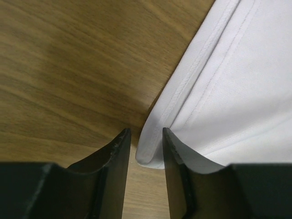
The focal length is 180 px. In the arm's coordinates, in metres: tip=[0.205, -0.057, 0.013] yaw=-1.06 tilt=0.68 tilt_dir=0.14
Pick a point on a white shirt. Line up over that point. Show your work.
White shirt: pixel (237, 82)
Where the gripper would land: (143, 128)
Offset right in the picture ≈ 0.094 m
Offset up in the picture ≈ 0.035 m
Picture right, in the arm's axes = (cos(yaw), sin(yaw)) = (cos(-1.06), sin(-1.06)) = (0.489, -0.872)
Picture up, in the arm's axes = (-sin(yaw), cos(yaw)) = (0.872, 0.489)
Move = offset right * picture right + offset up * picture up = 0.094 * (0.489, -0.872) + 0.035 * (0.872, 0.489) = (0.076, -0.065) m
Target = tip + move = (0.205, -0.057) + (0.076, -0.065) = (0.281, -0.122) m
Distance to move = sqrt(0.076^2 + (-0.065)^2) = 0.100 m
Lined up already (within 0.02 m)? 0.100 >= 0.02, so no
